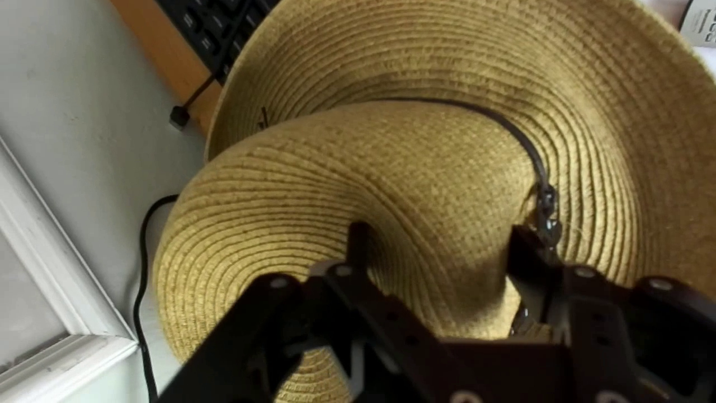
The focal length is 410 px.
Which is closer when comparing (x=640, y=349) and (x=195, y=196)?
(x=640, y=349)

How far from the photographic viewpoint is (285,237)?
0.530 ft

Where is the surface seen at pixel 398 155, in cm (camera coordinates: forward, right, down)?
(14.6, 1.4, -1.7)

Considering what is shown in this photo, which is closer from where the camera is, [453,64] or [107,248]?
[453,64]

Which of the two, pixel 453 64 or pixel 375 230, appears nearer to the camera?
pixel 375 230

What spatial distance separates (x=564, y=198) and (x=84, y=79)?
350 millimetres

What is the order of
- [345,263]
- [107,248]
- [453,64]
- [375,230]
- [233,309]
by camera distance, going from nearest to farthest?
[233,309] < [345,263] < [375,230] < [453,64] < [107,248]

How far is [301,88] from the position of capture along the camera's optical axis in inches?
8.67

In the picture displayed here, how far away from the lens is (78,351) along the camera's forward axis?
0.238 m

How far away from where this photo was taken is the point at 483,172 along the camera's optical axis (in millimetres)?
151

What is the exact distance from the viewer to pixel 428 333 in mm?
90

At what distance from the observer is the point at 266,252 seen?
0.166 m

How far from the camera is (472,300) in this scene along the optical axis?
14.8 cm

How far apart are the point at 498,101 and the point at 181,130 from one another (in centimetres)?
27.2

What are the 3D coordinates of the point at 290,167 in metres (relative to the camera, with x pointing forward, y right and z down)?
(0.151, -0.025, -0.013)

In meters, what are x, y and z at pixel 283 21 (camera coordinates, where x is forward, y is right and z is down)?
(0.206, -0.038, -0.091)

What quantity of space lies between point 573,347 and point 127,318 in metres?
0.274

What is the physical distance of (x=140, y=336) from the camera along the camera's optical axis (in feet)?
0.882

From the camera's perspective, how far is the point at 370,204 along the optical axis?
0.145m

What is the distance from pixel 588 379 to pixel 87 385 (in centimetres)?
27.4

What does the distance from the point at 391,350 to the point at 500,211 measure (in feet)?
0.277

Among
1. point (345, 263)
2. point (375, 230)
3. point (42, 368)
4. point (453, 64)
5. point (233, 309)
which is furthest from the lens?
point (42, 368)

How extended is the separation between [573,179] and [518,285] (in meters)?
0.060
